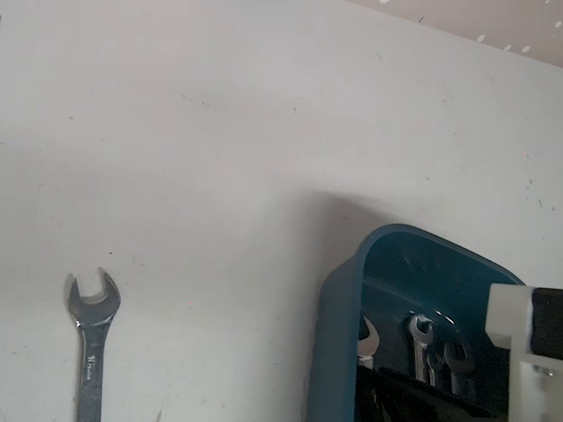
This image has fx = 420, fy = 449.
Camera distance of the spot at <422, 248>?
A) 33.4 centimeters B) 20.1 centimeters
A
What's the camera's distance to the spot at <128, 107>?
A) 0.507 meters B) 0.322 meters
B
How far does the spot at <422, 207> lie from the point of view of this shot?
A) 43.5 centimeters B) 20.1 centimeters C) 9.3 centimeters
A
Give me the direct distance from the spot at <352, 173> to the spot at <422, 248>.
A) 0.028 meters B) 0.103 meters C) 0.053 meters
B
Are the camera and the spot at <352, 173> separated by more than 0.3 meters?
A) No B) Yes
B
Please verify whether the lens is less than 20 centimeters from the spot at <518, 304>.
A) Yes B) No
B
